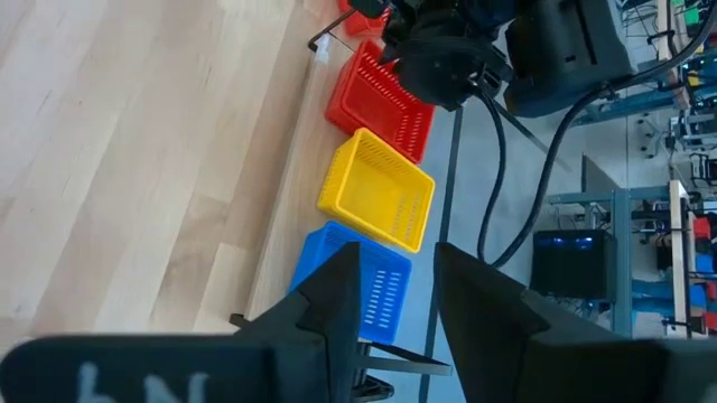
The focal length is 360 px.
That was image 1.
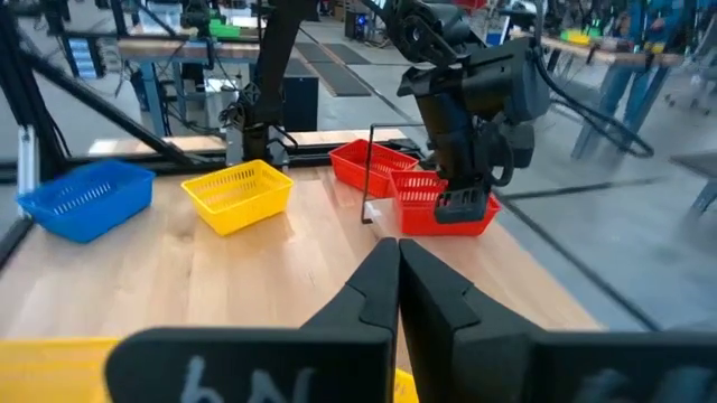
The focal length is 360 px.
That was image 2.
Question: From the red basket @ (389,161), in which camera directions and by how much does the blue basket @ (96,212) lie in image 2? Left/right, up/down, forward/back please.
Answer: Left: 46.5 cm, down: 10.1 cm, back: 24.3 cm.

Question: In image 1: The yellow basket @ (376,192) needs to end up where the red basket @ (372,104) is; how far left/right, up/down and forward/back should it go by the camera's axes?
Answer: Left: 0.6 cm, up: 13.2 cm, forward: 1.6 cm.

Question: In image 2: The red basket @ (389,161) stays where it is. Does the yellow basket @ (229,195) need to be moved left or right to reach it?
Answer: Right.

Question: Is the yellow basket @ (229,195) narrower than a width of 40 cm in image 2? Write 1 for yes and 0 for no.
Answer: 1

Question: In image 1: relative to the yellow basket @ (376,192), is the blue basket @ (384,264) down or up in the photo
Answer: Down.

